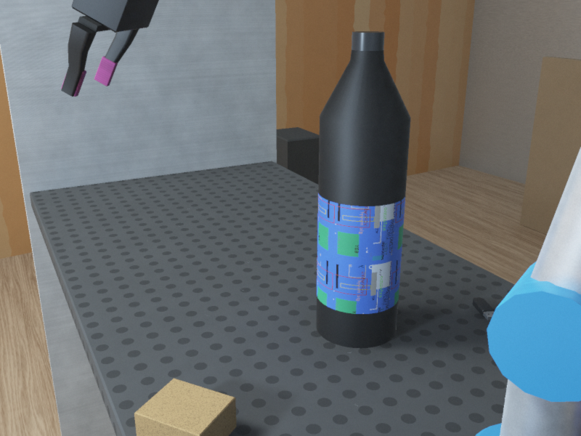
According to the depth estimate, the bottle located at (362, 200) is 0.57 meters from the camera.
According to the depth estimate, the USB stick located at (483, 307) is 0.69 meters from the camera.
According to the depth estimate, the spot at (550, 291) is 0.35 meters from the camera.
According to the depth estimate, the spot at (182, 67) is 1.19 meters from the camera.
